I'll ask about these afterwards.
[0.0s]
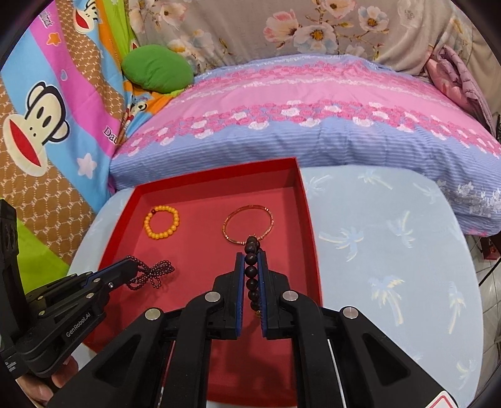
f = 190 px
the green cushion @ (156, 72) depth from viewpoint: 56.6 cm
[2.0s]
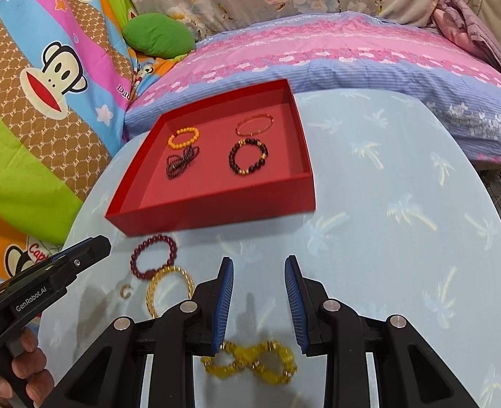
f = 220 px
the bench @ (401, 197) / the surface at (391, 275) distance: 8.4 cm
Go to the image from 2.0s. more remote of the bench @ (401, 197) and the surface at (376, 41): The surface at (376, 41)
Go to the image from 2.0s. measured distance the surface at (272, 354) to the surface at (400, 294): 11.3 cm
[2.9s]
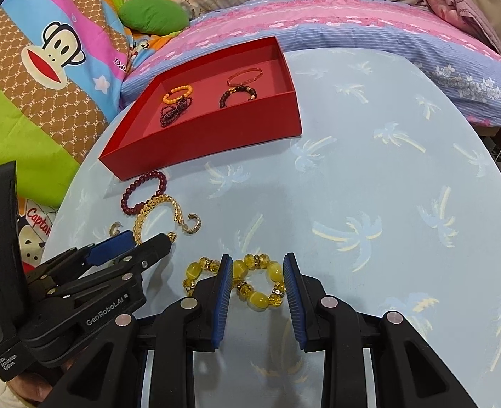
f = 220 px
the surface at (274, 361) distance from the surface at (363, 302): 6.8 cm
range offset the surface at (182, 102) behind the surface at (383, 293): 19.4 cm
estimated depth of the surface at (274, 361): 11.2 cm
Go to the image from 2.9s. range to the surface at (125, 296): 9.6 cm
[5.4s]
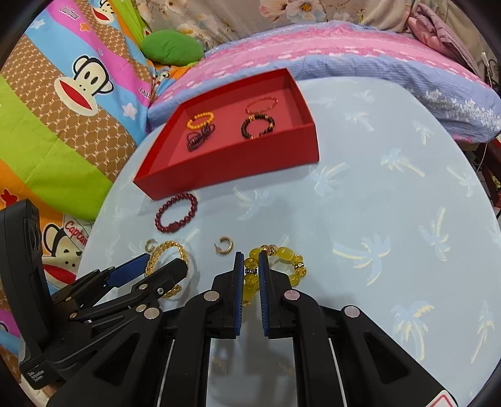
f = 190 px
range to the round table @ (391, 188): 15.4 cm
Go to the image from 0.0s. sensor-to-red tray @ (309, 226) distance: 16.2 cm
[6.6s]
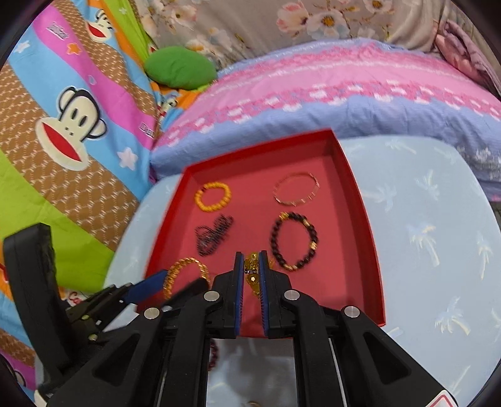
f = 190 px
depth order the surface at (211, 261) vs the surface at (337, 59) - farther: The surface at (337, 59)
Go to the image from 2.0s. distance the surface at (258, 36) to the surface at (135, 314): 93.5 cm
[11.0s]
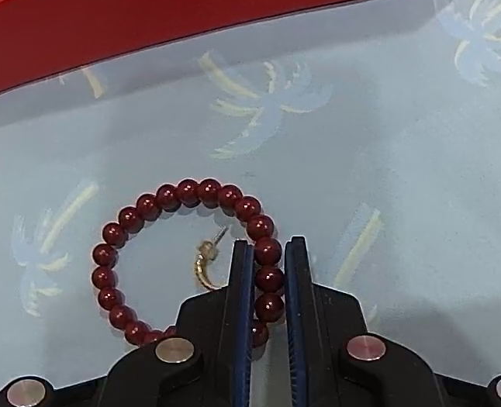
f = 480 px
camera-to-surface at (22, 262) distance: 16.9 cm
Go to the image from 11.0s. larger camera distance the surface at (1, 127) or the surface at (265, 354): The surface at (1, 127)
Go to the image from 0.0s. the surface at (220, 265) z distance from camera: 20.4 cm
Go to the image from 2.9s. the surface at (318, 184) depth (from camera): 17.2 cm
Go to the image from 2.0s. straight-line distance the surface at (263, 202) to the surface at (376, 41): 65.3 cm
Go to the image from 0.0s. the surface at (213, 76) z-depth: 74.9 cm
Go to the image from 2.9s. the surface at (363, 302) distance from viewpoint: 11.5 cm
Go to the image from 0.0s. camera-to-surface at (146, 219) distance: 26.9 cm
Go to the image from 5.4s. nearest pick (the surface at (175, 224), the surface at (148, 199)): The surface at (175, 224)
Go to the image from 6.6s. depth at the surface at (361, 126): 27.6 cm
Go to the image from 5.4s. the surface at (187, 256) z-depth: 19.1 cm
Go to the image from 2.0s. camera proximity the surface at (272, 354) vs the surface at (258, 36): The surface at (272, 354)
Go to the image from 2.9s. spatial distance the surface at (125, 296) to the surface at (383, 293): 15.4 cm
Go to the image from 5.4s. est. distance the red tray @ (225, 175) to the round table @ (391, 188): 18.2 cm
